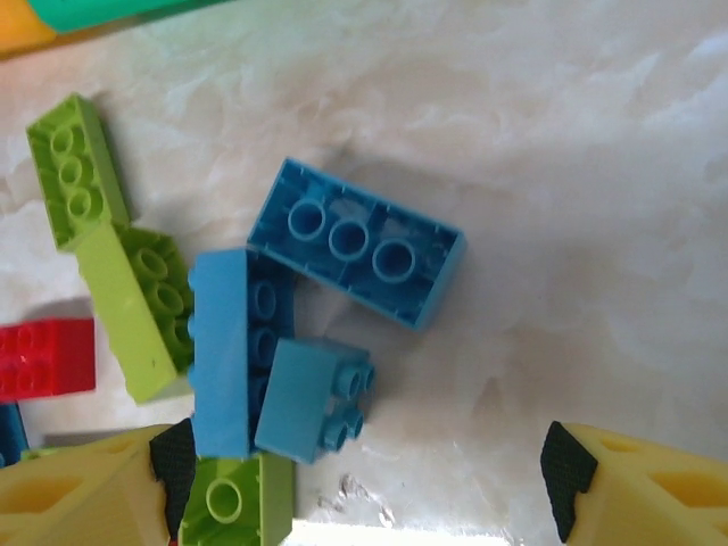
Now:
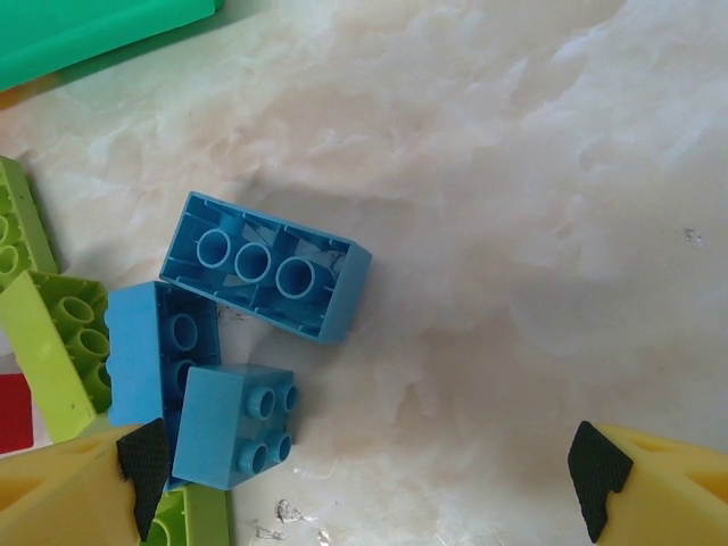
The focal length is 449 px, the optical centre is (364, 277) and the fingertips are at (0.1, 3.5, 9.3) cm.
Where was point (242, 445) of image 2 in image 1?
[327, 422]
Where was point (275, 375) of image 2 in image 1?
[357, 355]
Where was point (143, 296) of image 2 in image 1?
[234, 262]
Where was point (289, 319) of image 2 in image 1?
[376, 299]
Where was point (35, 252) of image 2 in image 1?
[109, 198]
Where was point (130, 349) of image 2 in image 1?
[217, 315]
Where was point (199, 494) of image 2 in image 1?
[273, 461]
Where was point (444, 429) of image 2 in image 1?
[522, 427]
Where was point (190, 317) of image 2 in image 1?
[271, 285]
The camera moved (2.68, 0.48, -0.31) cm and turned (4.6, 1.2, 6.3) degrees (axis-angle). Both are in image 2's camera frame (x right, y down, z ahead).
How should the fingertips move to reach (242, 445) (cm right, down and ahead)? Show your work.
Match in image 1: (327, 422)
Lens distortion: small
Without the rotation = (327, 422) rotated by (-4.6, -1.2, -6.3) degrees = (335, 467)
Disparity in x = 335 - 242 = 93 px
Pixels from centre = 335 - 364 = -29 px
Depth = (focal length · move right - pixels from centre · move ahead) / disparity = (449 · 2.68 - (-29) · (-0.31)) / 93 = (1203.32 - 8.99) / 93 = 1194.33 / 93 = 12.8 cm
Right of the camera = (x - centre x) · depth / focal length = (242 - 364) · 12.8 / 449 = -3.5 cm
Down from the camera = (y - centre y) · depth / focal length = (445 - 277) · 12.8 / 449 = 4.8 cm
Offset = (right, down, depth) - fingertips = (-3.5, 4.8, 12.8) - (0.1, 3.5, 9.3) = (-3.6, 1.3, 3.5) cm
Between the fingers? no
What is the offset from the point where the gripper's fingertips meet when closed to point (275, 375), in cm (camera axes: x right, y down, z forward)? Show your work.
Match in image 1: (357, 355)
Lens distortion: small
Without the rotation = (357, 355) rotated by (-4.6, -1.2, -6.3) degrees = (358, 394)
Disparity in x = 358 - 275 = 83 px
Pixels from centre = 358 - 364 = -6 px
Depth = (focal length · move right - pixels from centre · move ahead) / disparity = (449 · 2.68 - (-6) · (-0.31)) / 83 = (1203.32 - 1.86) / 83 = 1201.46 / 83 = 14.5 cm
Right of the camera = (x - centre x) · depth / focal length = (275 - 364) · 14.5 / 449 = -2.9 cm
Down from the camera = (y - centre y) · depth / focal length = (375 - 277) · 14.5 / 449 = 3.2 cm
Offset = (right, down, depth) - fingertips = (-2.9, 3.2, 14.5) - (0.1, 3.5, 9.3) = (-3.0, -0.3, 5.2) cm
Between the fingers? no
